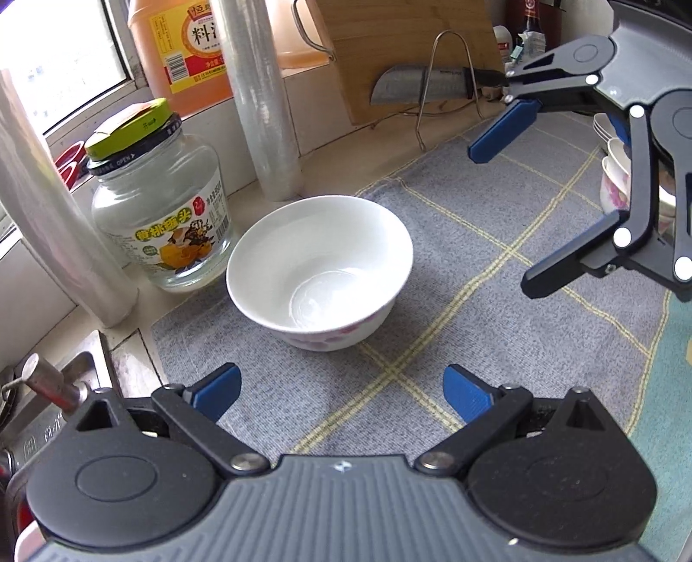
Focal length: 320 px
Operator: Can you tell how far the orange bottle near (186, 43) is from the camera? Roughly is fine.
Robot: 9in
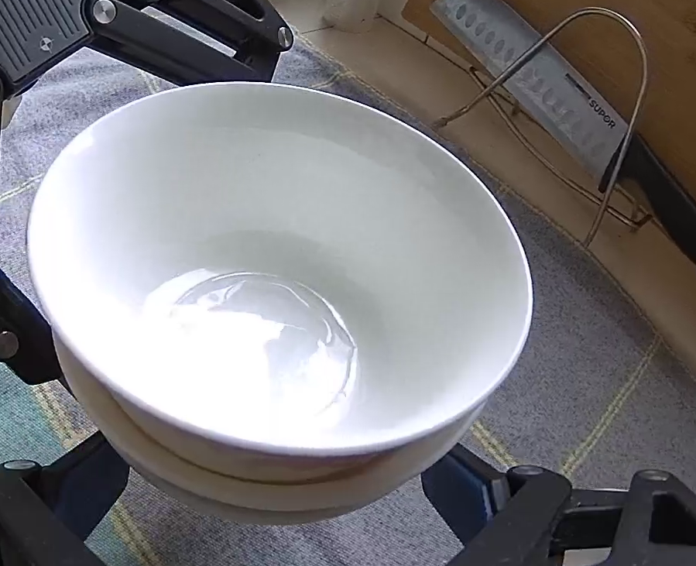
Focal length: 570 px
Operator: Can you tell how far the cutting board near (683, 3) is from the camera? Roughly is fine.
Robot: 12in
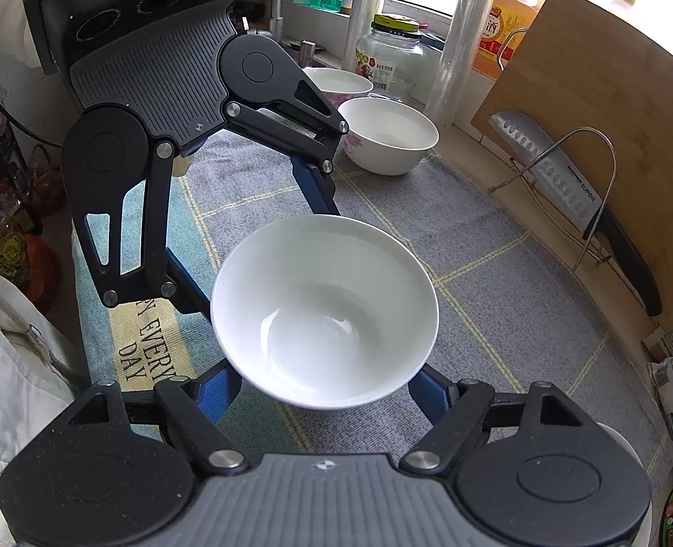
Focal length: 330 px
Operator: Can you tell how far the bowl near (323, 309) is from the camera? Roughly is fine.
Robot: 7in
